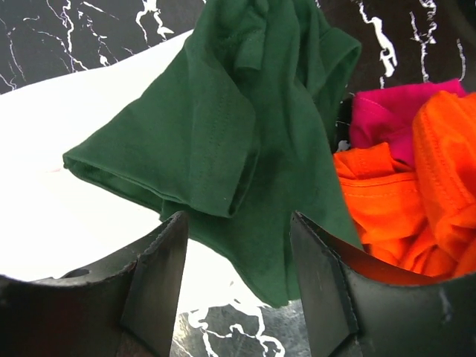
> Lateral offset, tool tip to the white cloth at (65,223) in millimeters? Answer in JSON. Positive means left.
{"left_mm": 150}
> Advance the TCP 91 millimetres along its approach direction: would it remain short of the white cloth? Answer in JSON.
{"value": false}
